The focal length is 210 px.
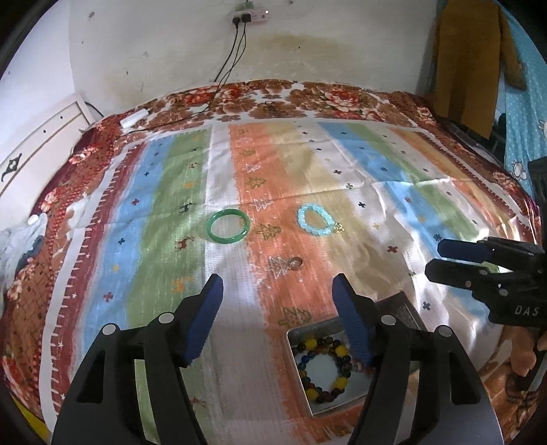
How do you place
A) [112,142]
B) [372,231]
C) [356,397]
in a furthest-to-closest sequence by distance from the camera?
1. [112,142]
2. [372,231]
3. [356,397]

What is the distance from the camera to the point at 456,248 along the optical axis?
0.145 m

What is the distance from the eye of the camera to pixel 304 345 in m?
0.214

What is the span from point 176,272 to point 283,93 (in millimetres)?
897

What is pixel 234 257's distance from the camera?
0.305 metres

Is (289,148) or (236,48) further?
(236,48)

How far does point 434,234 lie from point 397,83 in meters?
1.159

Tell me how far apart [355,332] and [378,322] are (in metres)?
0.013

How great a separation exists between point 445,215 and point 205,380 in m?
0.561

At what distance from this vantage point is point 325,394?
0.167 meters

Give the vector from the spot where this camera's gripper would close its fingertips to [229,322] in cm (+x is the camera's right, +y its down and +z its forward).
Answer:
(-5.8, 8.2, 10.3)

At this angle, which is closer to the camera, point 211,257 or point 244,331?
point 244,331

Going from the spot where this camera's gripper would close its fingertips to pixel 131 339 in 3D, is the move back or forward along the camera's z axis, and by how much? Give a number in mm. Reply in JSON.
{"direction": "back", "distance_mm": 70}

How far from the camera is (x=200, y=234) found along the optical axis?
13.05 inches

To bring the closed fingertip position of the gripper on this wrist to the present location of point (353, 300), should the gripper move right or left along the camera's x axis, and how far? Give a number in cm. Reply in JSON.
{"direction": "right", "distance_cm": 3.6}

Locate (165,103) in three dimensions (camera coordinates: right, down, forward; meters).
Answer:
(-0.533, -0.584, 0.773)

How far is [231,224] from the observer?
0.351 metres

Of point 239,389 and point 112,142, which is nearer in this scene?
point 239,389

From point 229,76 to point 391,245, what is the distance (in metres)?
1.006

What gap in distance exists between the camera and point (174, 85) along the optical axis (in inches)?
30.50

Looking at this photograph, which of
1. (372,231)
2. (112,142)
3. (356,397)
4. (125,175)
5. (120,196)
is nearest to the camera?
(356,397)

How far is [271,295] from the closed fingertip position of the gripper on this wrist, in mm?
147

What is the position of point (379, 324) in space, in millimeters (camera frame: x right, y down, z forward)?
(41, 40, 71)

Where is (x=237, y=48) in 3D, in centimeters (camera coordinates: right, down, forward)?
(-18.6, -83.8, 71.4)

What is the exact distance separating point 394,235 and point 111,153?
2.874ft

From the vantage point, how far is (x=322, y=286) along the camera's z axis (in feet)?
0.906

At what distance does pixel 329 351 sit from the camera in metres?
0.209
